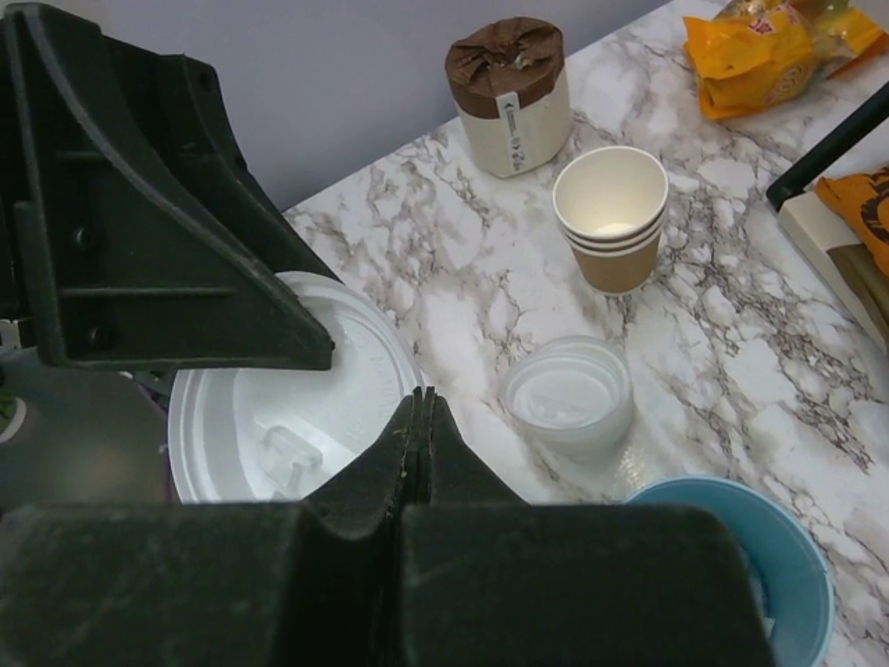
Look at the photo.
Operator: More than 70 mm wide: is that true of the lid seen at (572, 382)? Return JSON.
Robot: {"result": true}
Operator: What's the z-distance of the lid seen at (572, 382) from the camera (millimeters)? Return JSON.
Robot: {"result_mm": 436}
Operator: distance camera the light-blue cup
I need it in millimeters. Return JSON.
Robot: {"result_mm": 278}
